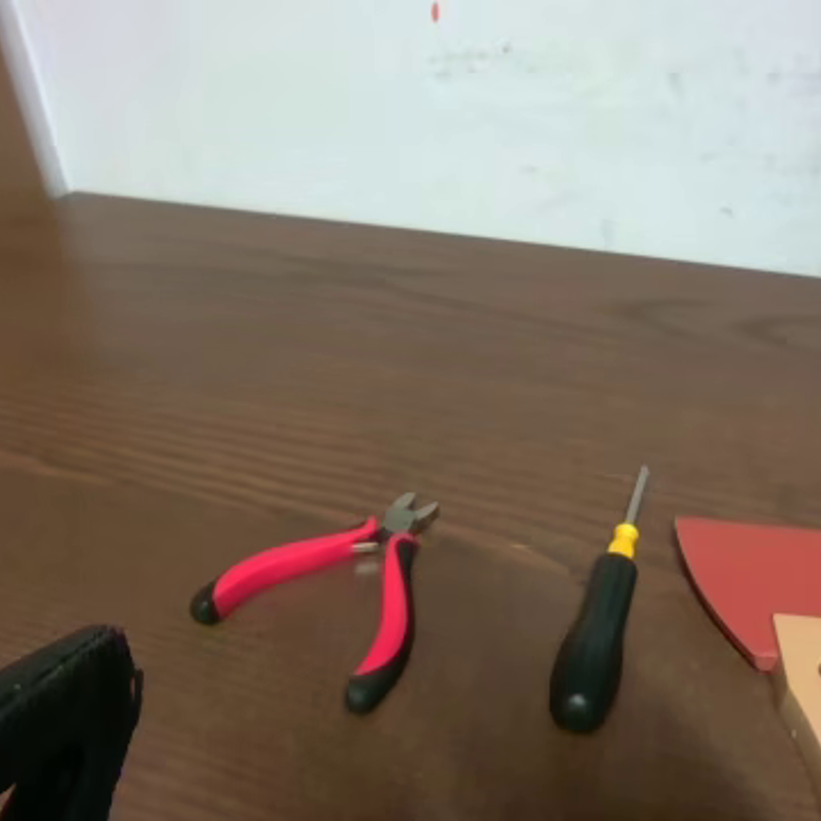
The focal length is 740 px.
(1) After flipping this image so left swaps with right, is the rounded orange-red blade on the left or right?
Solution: left
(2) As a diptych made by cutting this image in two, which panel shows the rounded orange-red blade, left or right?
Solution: right
